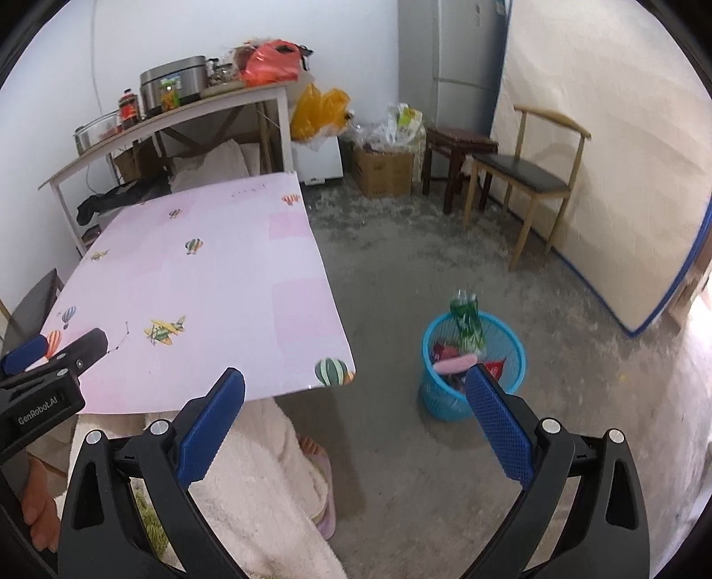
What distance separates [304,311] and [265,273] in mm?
94

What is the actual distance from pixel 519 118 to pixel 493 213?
0.657m

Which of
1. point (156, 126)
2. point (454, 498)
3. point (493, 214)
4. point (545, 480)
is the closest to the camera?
point (545, 480)

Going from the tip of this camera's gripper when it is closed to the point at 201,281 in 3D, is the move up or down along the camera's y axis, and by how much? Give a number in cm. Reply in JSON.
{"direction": "up", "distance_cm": 5.5}

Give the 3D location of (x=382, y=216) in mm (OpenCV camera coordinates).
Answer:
(156, -420, 1425)

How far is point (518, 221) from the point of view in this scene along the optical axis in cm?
140.8

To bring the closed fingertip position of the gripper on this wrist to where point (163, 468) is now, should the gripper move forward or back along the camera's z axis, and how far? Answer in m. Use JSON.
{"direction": "back", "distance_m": 0.083}

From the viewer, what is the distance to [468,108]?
4.631 ft

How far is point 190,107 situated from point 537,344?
1418 mm

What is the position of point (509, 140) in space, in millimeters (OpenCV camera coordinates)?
(980, -959, 1308)

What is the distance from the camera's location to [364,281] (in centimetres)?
105.7

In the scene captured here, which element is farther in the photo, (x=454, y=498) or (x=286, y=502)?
(x=454, y=498)

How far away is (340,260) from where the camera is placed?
1.156m

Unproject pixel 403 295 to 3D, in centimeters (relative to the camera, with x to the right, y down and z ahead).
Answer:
(18.7, 0.3, 99.6)

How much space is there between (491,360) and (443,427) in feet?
0.711

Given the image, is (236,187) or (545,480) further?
(236,187)

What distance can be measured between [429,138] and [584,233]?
3.231 ft

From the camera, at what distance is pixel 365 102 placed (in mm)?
1832

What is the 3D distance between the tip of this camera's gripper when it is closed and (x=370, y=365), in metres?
0.687

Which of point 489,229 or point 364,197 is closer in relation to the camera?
point 489,229

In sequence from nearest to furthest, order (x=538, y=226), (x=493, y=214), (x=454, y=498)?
(x=454, y=498) < (x=538, y=226) < (x=493, y=214)

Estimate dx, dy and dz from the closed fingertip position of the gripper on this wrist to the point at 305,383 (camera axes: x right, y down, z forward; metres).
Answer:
(-0.043, 0.044, 0.108)

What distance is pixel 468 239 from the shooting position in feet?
4.145

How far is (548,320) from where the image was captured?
0.875 m

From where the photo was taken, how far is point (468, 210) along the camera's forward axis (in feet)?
4.036

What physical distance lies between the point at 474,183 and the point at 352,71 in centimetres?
142.5

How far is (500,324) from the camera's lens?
1.985ft
